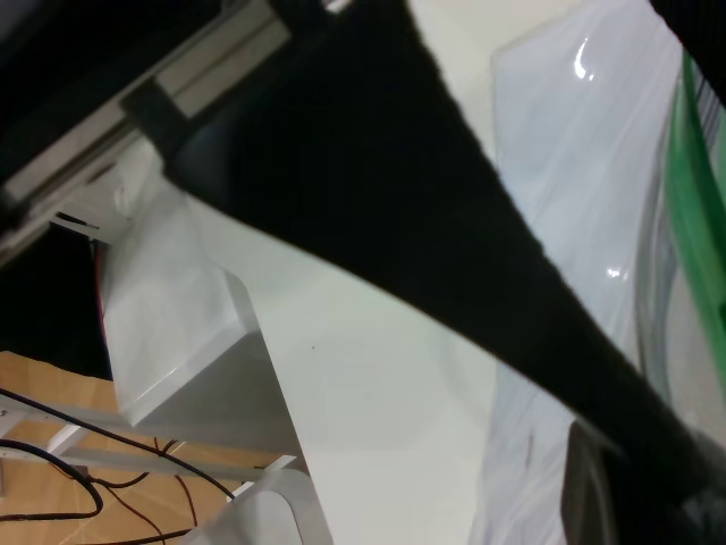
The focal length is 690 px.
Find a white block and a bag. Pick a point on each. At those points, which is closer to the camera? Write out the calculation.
White block: pixel (183, 329), depth ≈ 102.1 cm
Bag: pixel (590, 170), depth ≈ 34.2 cm
Compare the depths: 34.2 < 102.1
Closer: bag
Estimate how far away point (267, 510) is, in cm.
76.6
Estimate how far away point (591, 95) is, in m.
0.354
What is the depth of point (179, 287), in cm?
104.8
